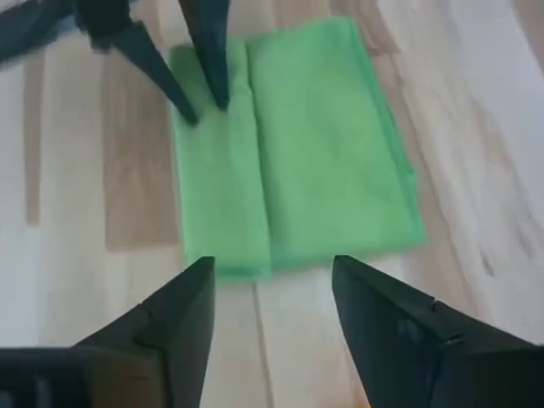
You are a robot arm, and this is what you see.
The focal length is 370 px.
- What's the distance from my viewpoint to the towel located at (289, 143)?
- Roughly 0.249 m.
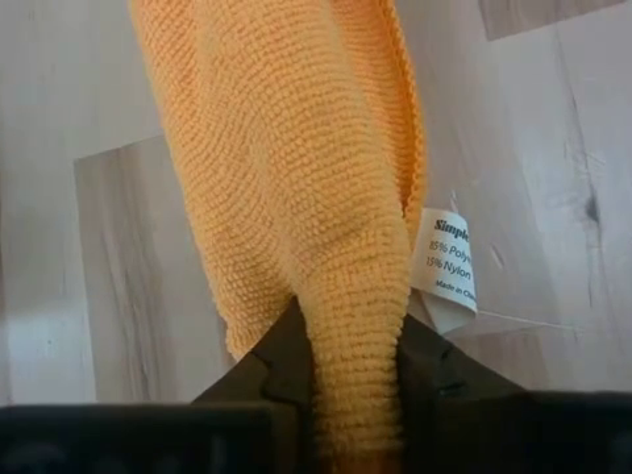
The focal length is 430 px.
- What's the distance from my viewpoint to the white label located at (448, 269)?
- Roughly 0.116 m.
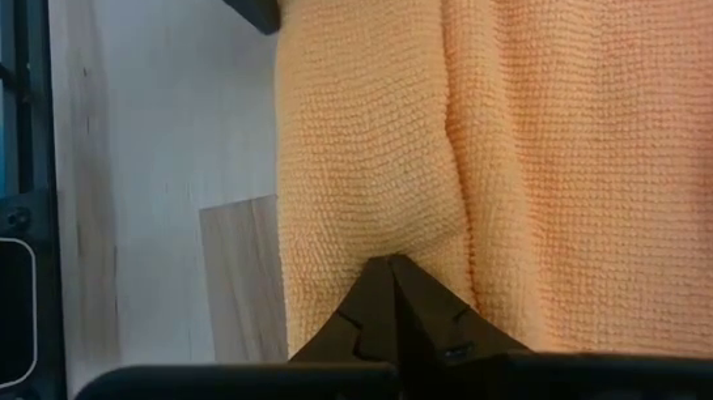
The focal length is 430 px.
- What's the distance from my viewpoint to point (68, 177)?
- Roughly 0.133 m.
